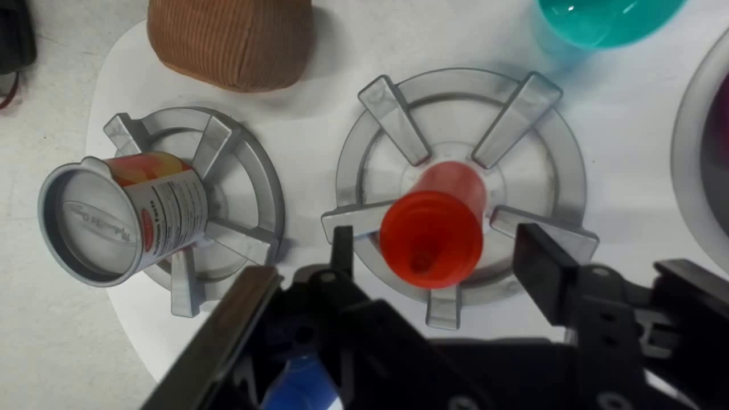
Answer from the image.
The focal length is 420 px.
[request] Kindly provide the distance between the burner at (570, 171) and the red bottle at (431, 230). Measure in millimeters. Don't use digits.
[reply] one hundred six millimetres
[request] I want to know how far the red bottle at (431, 230) is from the camera. Measure in millimeters. Don't use digits.
[reply] one hundred forty-four millimetres
[request] How much farther off is the surface at (437, 109) than the surface at (473, 244), in millimeters? Don't use digits.
[reply] eighty-one millimetres
[request] Of the surface at (565, 151) and the surface at (243, 331), which sits deeper in the scene?
[reply] the surface at (565, 151)
[request] Estimate the distance from the camera to the burner at (570, 171). Measure in millimeters. Don't use digits.
[reply] two hundred nine millimetres
[request] Which is at a greater distance from the camera, the surface at (474, 291) or the surface at (266, 32)?
[reply] the surface at (474, 291)
